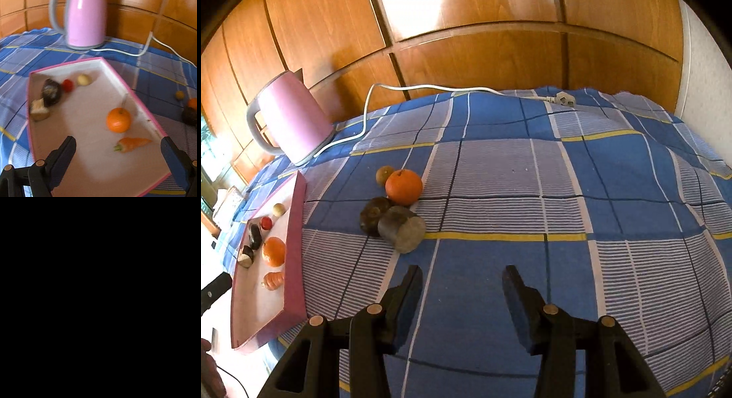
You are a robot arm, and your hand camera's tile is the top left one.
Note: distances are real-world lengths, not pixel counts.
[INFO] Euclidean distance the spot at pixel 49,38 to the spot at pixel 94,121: 0.481 m
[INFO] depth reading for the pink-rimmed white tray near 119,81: 0.254 m
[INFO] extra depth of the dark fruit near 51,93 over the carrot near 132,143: 0.054 m
